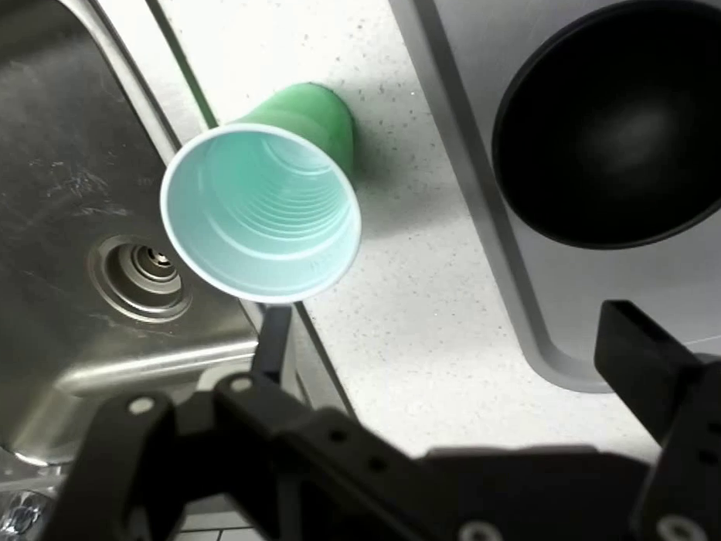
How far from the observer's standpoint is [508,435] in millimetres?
492

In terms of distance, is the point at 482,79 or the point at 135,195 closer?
the point at 482,79

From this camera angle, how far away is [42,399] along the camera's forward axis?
25.60 inches

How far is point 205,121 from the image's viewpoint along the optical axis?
1.154 feet

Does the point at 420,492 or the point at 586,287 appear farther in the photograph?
the point at 586,287

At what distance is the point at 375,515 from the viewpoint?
78mm

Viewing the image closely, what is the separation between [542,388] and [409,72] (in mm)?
272

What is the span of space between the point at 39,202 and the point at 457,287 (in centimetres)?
43.4

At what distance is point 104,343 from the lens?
66.6cm

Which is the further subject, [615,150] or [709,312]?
[709,312]

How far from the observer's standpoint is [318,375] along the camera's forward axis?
1.556 ft

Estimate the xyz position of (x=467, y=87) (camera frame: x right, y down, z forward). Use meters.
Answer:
(0.061, -0.104, 0.323)

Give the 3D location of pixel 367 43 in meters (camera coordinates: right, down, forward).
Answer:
(0.004, -0.128, 0.317)

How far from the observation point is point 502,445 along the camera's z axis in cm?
49.9

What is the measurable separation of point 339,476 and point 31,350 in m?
0.69

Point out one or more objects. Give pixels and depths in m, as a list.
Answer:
- grey tray (559, 280): 0.391 m
- green cup (261, 214): 0.318 m
- black bowl (637, 121): 0.307 m
- steel sink (11, 185): 0.553 m

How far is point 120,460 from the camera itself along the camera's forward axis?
0.297 ft

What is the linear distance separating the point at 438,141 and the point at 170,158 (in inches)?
7.01
